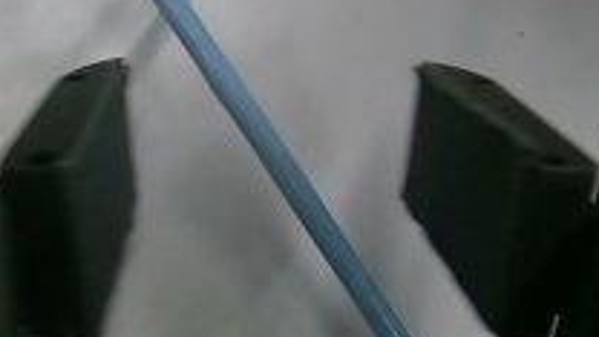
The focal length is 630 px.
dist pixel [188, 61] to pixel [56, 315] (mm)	65
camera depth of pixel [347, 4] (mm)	140
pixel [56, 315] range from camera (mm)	64
